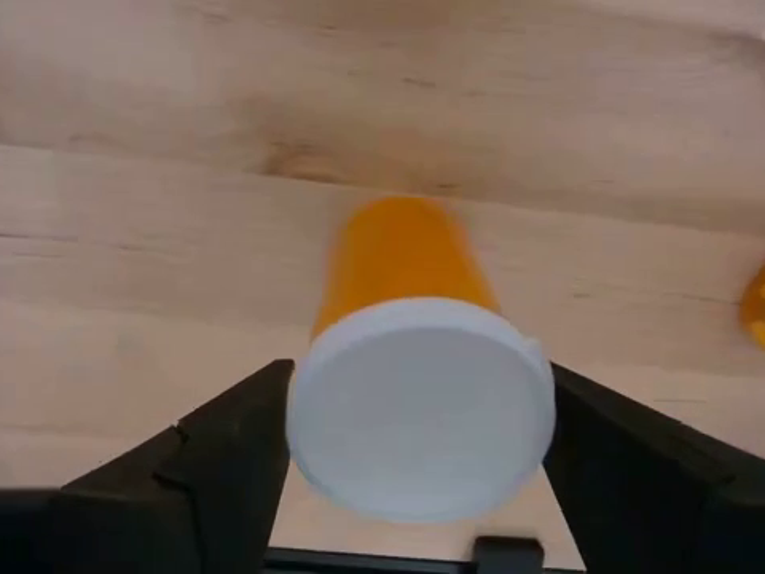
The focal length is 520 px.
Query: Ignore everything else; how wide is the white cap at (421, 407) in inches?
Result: 1.7
